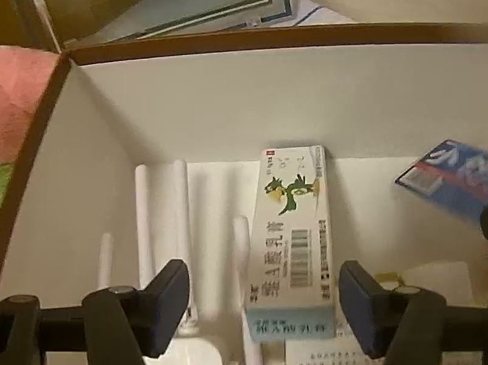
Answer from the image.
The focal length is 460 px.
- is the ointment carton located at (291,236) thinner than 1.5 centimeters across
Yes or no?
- No
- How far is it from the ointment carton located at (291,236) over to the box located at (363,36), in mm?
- 101 millimeters
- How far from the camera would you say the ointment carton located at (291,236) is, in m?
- 0.21 meters
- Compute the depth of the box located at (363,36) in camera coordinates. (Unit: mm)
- 209 millimeters
